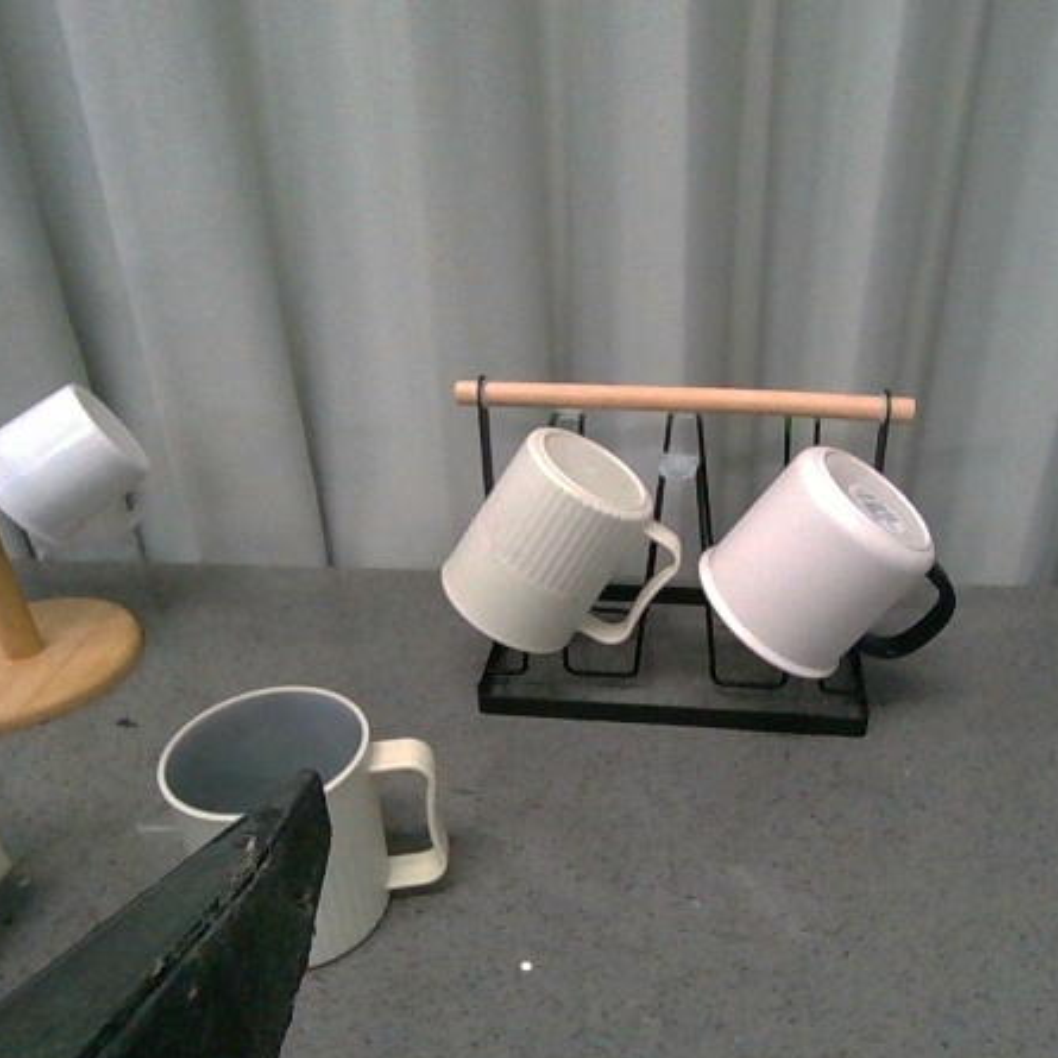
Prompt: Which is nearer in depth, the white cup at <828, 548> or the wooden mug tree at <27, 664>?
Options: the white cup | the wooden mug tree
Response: the white cup

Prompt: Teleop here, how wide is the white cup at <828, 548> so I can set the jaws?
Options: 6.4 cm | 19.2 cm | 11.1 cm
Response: 11.1 cm

